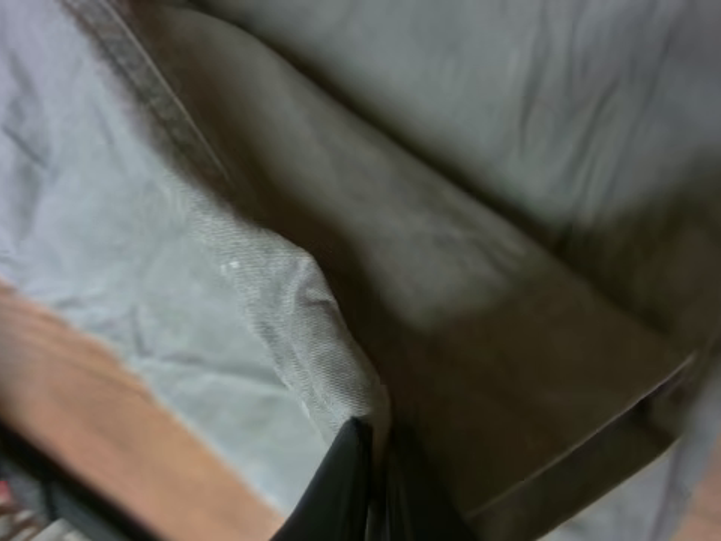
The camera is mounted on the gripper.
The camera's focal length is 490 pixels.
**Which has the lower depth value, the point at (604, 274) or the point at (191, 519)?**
the point at (604, 274)

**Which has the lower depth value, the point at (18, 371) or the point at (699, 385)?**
the point at (699, 385)

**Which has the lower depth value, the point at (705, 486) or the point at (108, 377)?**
the point at (705, 486)

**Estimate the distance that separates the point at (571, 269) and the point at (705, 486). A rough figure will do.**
approx. 10 cm

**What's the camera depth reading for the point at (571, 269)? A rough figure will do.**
approx. 17 cm

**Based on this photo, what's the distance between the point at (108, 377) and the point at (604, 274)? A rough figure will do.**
approx. 37 cm

